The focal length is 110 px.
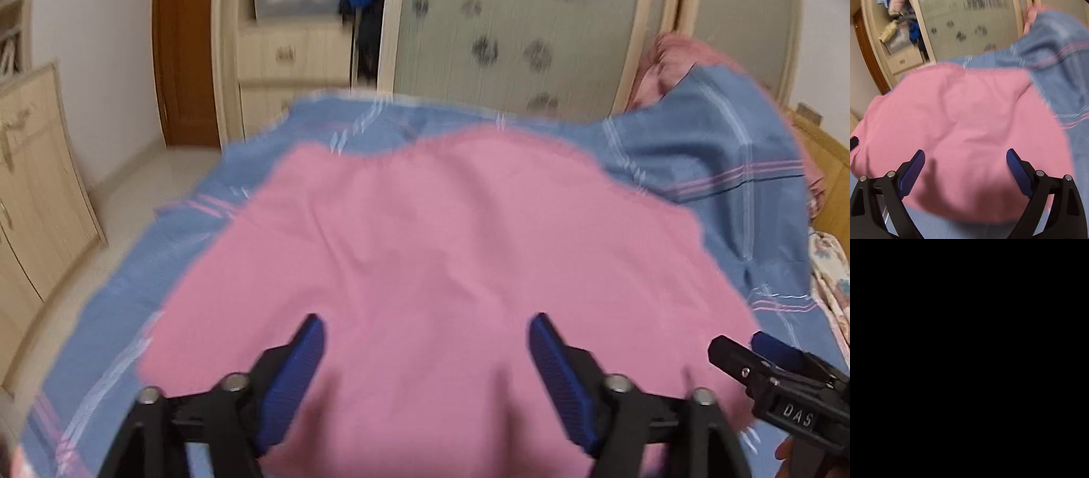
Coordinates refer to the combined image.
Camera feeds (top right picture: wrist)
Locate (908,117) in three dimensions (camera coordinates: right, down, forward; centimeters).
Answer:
(-10.4, -0.4, 17.3)

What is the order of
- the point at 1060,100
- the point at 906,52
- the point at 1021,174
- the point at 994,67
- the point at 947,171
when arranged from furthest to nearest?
the point at 906,52, the point at 994,67, the point at 1060,100, the point at 947,171, the point at 1021,174

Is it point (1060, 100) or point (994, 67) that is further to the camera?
point (994, 67)

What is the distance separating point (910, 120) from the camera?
0.168 metres

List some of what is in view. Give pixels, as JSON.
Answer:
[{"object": "blue plaid quilt", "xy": [1068, 60]}]

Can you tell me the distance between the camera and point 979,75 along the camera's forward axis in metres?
0.254

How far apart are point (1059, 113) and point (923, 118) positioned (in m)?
0.337

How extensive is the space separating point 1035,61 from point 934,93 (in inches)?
18.76

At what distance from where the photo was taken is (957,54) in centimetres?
84.3

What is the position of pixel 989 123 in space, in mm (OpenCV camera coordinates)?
(29, 7, 163)

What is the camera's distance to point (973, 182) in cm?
11.7

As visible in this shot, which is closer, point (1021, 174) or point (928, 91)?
point (1021, 174)

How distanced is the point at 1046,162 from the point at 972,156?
0.337 feet

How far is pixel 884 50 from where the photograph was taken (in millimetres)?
795

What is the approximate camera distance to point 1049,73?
37.5 centimetres

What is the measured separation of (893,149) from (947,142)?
9.1cm

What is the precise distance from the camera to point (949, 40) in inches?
29.50

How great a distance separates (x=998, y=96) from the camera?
200mm
